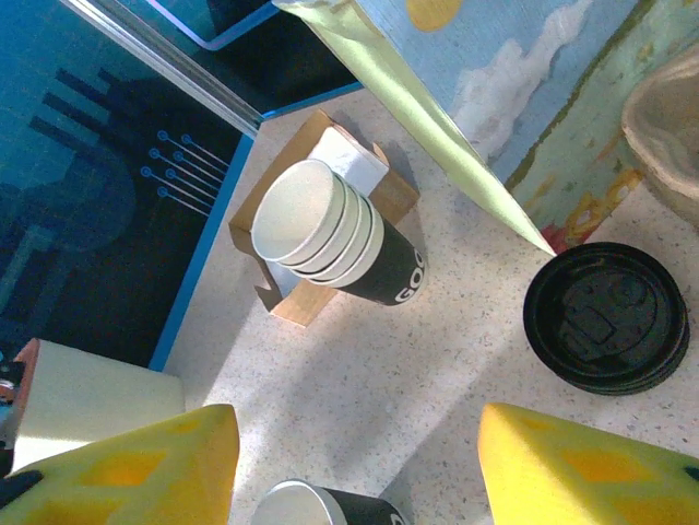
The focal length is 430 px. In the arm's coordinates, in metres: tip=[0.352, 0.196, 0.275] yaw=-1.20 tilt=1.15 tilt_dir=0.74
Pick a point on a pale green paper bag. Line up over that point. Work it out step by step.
Pale green paper bag: at (524, 98)
Where the gripper would land: (616, 493)
Gap right in the picture ≈ 0.041 m (measured in the arm's xy plane; from this camera angle, the point appears left of the landing spot)
Gap up in the picture ≈ 0.182 m
Picture right, in the arm's axes = (cos(yaw), sin(yaw)) = (cos(-1.20), sin(-1.20)) = (0.362, -0.932)
Picture up, in the arm's axes = (-sin(yaw), cos(yaw)) = (0.932, 0.362)
Move = gap right × picture right + gap up × picture up = 0.041 × (0.362, -0.932) + 0.182 × (0.932, 0.362) = (0.184, 0.028) m
Target = tip + move = (0.352, 0.196) + (0.184, 0.028) = (0.536, 0.224) m
Length of the move = √(0.184² + 0.028²) = 0.186 m
Lined up already (within 0.02 m)? 0.186 ≥ 0.02, so no
